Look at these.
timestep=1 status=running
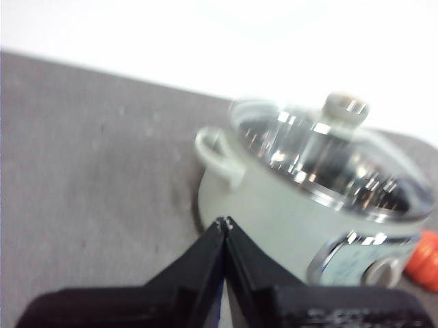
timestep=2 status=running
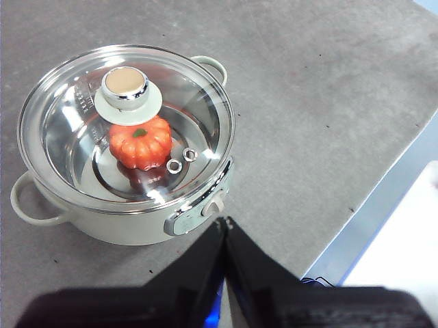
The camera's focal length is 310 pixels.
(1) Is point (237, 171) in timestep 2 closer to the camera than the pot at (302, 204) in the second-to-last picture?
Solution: no
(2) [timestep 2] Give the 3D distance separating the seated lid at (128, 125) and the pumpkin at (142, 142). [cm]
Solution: 5.0 cm
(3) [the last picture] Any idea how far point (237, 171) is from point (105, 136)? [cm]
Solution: 21.1 cm
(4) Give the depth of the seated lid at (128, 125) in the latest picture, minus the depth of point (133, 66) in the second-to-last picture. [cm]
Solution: -38.6 cm
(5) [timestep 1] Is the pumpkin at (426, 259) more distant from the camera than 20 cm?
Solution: yes
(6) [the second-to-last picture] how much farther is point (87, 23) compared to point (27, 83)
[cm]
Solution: 8.5 cm
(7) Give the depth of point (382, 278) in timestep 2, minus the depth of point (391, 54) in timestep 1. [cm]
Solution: -37.8 cm
